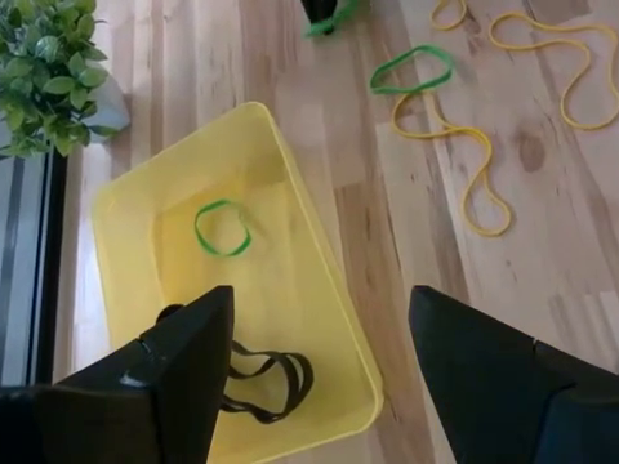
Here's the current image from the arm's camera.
1. tool tip to the yellow bin at pixel x=231, y=163, distance please
(a) 215 mm
(b) 307 mm
(b)
